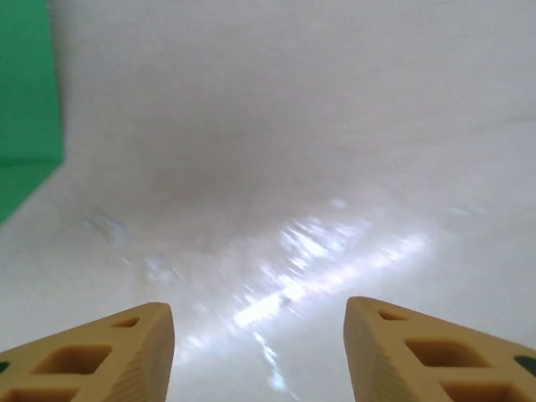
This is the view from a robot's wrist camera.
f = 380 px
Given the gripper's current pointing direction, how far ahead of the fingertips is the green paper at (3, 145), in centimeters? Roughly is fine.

5

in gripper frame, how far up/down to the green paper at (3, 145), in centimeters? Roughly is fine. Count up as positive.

3

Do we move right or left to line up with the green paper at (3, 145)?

left

